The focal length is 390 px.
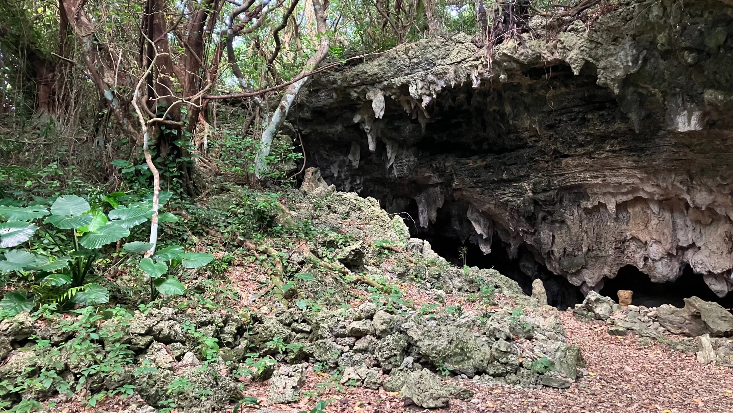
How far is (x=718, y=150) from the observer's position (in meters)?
6.77

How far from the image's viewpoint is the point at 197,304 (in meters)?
3.43

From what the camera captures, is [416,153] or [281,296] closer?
[281,296]

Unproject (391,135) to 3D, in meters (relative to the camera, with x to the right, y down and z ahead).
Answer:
(0.62, -1.73, 9.41)

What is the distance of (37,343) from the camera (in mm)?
2502

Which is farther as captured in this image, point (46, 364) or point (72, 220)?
point (72, 220)

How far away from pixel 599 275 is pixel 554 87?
479 centimetres

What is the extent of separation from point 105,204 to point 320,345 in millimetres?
2816

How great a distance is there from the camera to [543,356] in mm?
3418

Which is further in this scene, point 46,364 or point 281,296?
point 281,296

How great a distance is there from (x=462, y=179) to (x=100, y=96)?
297 inches

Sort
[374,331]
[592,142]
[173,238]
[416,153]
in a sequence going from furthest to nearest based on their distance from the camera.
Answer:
[416,153] > [592,142] > [173,238] > [374,331]

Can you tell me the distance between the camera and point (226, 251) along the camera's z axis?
14.9 ft

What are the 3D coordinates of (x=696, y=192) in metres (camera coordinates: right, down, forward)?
(6.34, -0.27, 7.46)

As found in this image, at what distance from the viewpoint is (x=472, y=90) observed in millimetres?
8023

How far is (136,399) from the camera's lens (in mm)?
2365

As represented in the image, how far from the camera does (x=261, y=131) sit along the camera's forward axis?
23.0 ft

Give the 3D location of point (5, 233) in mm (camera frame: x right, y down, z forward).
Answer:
(-2438, 184, 2617)

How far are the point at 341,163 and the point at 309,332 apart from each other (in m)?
7.56

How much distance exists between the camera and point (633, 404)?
3.03 meters

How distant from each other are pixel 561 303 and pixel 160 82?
10.5 m

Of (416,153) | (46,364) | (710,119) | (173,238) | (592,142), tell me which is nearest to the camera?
(46,364)

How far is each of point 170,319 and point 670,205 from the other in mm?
9488
